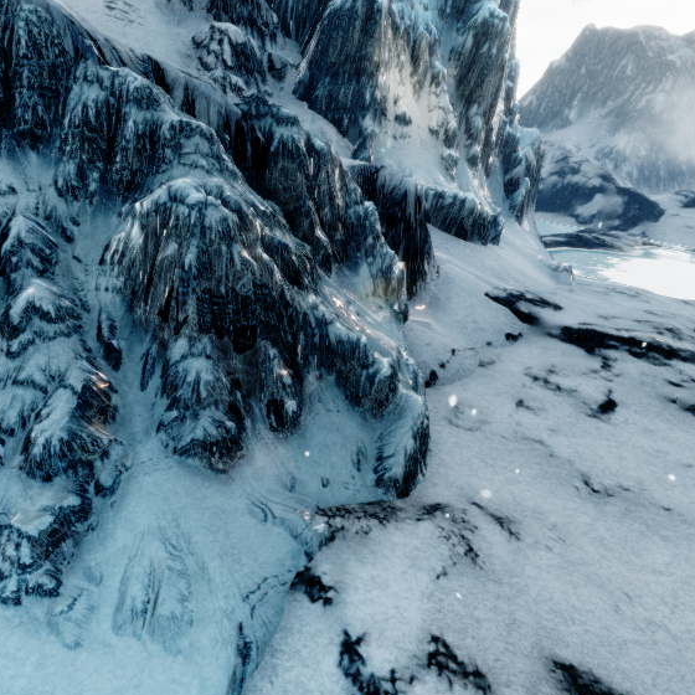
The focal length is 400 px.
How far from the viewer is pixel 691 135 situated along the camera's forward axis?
243 feet

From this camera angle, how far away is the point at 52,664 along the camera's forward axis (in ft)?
8.25

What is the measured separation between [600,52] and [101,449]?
111 meters

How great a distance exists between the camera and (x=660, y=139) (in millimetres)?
72977

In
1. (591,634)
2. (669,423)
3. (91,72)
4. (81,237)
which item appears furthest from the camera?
(669,423)

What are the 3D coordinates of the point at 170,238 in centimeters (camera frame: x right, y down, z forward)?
(-189, -114, 418)

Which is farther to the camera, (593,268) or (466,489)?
(593,268)

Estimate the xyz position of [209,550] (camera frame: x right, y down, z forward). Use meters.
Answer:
(-1.24, 1.82, 3.41)

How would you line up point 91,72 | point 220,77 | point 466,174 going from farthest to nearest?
point 466,174, point 220,77, point 91,72

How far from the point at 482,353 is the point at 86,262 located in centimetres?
752

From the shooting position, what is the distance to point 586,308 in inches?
504

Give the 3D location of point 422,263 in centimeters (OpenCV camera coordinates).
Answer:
(186, -208, 1021)

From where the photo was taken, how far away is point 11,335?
3564 mm

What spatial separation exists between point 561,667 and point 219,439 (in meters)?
3.62

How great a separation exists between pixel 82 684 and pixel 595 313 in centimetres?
1377

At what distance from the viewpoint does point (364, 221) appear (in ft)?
25.6

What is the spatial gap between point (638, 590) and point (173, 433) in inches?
201

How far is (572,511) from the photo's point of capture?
16.8 feet

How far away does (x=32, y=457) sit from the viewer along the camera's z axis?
3.11 m

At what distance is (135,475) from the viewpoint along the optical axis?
3.54 metres

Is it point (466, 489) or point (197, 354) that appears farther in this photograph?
point (466, 489)

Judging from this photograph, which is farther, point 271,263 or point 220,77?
point 220,77

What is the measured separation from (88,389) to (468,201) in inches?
525
